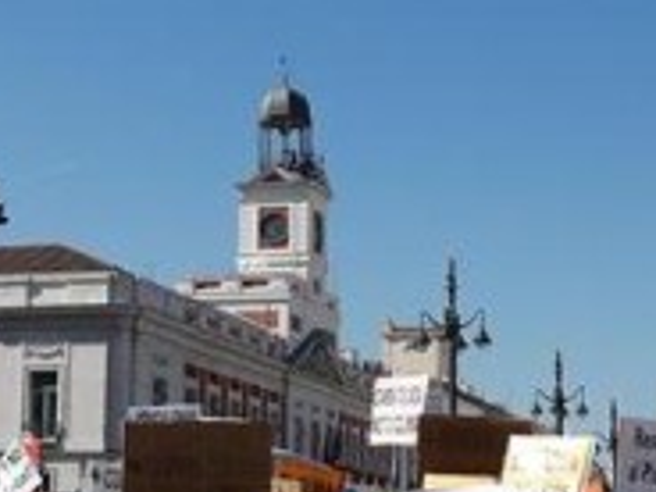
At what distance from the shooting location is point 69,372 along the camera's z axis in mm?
63734

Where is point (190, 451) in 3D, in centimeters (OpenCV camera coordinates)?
(-65, 96, 820)

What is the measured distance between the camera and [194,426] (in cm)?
823

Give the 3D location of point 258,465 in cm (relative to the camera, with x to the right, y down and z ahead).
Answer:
(-33, 102, 816)

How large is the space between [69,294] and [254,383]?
12.7 metres

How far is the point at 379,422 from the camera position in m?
18.9

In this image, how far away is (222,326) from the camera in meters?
71.0

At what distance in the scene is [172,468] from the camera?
8232 mm

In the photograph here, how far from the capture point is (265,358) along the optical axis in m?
75.5

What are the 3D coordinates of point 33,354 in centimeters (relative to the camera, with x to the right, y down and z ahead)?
(-1087, 401, 6429)

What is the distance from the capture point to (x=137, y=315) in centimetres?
6380

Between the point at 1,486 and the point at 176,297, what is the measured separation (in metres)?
51.3

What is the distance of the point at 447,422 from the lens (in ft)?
40.7

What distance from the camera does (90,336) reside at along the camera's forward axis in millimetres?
63874
